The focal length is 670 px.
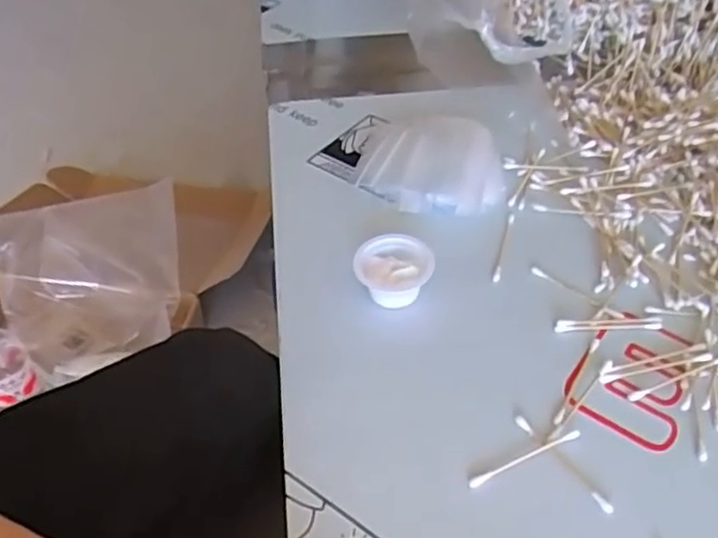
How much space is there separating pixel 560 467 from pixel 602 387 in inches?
2.51

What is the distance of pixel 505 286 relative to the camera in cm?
47.3

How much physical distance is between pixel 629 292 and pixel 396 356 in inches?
6.72

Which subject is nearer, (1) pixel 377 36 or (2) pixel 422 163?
(2) pixel 422 163

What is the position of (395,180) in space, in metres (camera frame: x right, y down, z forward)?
(0.029, -0.069, 0.521)

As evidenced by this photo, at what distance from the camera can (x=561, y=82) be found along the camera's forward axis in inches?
25.31

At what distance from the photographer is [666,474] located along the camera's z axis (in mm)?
374

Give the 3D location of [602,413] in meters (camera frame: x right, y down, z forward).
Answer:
(0.148, 0.088, 0.401)

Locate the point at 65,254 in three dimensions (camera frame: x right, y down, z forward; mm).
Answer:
(-429, -21, 1005)

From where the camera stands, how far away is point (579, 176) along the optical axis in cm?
53.9

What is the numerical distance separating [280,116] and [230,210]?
698mm

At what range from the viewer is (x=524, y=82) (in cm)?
64.9

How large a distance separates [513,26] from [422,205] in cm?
25.7

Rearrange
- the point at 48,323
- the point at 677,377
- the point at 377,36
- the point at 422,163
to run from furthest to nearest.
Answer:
the point at 48,323
the point at 377,36
the point at 422,163
the point at 677,377

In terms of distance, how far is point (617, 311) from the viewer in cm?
45.3

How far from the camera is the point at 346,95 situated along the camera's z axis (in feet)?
2.132

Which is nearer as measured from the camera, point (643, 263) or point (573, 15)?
point (643, 263)

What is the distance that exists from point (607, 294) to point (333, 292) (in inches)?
7.58

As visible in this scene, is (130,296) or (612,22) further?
(130,296)

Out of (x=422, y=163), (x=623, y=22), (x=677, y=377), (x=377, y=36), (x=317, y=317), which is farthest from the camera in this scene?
(x=377, y=36)

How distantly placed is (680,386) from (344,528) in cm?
22.4

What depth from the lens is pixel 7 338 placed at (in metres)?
0.824

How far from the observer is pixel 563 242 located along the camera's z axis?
1.623ft
